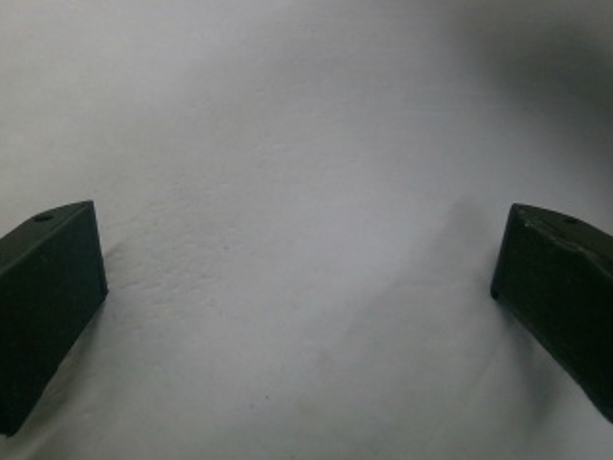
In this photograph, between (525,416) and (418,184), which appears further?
(418,184)

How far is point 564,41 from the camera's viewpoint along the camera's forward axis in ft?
0.465

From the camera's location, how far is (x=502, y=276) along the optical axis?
95 millimetres

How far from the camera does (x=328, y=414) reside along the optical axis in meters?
0.086

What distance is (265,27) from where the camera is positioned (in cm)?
13.2

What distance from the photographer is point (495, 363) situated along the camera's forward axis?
0.095m

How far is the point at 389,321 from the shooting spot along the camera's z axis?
0.096m

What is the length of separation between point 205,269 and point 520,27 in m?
0.129

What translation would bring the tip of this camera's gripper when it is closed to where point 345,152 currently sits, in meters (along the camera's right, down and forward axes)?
(0.010, -0.023, 0.003)

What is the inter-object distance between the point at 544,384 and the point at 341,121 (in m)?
0.081

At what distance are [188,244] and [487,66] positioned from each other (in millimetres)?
107

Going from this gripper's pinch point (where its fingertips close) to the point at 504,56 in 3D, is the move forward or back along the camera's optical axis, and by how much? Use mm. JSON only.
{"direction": "forward", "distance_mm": 25}

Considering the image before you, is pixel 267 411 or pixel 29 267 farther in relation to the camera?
pixel 267 411

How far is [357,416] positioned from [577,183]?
8.7cm

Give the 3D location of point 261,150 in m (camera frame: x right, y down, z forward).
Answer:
(-0.012, -0.022, 0.113)

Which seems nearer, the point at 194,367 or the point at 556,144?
the point at 194,367

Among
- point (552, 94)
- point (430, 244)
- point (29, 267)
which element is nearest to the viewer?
point (29, 267)

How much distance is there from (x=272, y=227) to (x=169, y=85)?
0.180 ft

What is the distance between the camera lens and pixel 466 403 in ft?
0.296

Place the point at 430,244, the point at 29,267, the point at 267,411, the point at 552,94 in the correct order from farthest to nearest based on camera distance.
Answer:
the point at 552,94 > the point at 430,244 > the point at 267,411 > the point at 29,267

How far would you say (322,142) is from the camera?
0.116 meters

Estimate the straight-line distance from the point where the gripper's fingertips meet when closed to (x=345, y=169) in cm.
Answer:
2.1

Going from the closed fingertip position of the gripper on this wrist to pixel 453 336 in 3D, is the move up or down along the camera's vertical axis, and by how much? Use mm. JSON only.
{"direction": "down", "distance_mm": 22}

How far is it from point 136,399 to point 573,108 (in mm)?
143

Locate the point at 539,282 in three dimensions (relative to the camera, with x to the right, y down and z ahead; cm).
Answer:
(4.2, 1.0, 7.9)

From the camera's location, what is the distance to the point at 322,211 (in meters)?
0.106

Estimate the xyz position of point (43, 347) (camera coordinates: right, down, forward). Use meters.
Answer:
(-0.044, 0.020, 0.066)
